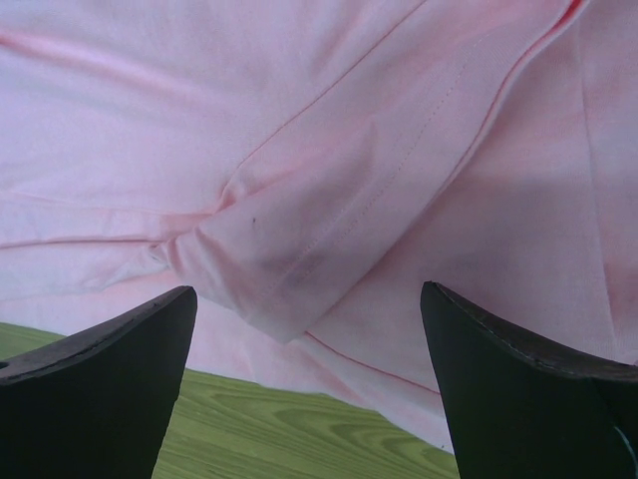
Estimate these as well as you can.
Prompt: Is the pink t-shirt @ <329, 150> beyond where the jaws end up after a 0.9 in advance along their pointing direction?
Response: Yes

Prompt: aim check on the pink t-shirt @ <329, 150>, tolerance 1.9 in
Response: Yes

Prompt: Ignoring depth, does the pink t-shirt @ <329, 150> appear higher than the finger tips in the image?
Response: Yes

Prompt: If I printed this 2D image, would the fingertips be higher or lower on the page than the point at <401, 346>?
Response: Higher

